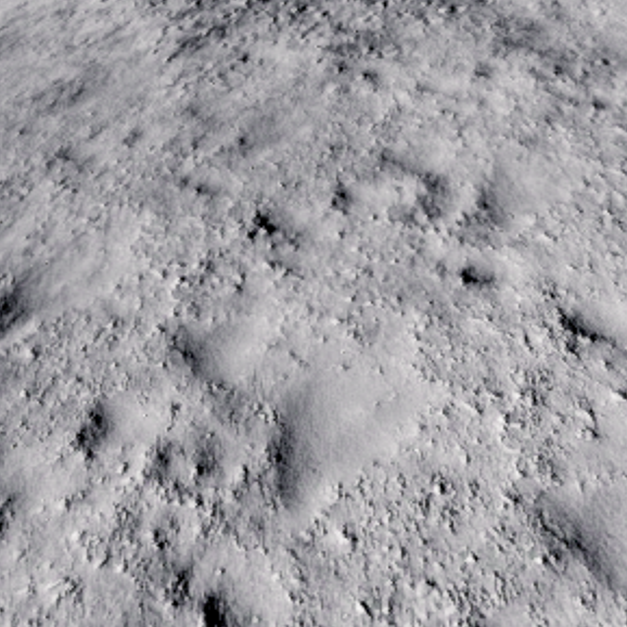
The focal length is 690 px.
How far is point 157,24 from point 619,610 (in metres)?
15.0

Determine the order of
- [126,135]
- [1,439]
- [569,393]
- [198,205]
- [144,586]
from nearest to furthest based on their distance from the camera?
[144,586], [569,393], [1,439], [198,205], [126,135]

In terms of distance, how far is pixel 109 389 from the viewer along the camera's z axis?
7268 millimetres

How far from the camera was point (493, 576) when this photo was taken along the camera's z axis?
5.22m

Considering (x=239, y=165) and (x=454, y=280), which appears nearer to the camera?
(x=454, y=280)

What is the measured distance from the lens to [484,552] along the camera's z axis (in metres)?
5.35

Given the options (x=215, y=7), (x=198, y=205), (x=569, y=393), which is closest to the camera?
(x=569, y=393)

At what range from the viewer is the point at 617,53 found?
35.3 ft

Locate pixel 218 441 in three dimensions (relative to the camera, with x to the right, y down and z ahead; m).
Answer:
(-0.84, 1.14, 6.57)

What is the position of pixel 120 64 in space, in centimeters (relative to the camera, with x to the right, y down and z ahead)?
(-377, -501, 1389)

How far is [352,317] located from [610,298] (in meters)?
2.69

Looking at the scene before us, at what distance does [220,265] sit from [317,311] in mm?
1523

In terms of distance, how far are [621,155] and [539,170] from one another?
1104mm

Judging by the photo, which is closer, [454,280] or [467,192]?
[454,280]

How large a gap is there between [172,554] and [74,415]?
6.38 feet

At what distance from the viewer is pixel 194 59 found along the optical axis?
13.6 meters

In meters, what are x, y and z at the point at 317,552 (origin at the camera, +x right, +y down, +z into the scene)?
(0.07, 1.85, 5.63)

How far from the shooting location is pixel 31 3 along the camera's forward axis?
19015 mm

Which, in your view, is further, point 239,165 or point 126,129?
point 126,129

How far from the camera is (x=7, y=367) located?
7.71 metres

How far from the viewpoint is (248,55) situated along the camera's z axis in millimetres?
13362

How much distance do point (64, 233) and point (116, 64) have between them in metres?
6.02

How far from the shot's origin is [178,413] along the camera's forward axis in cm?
689
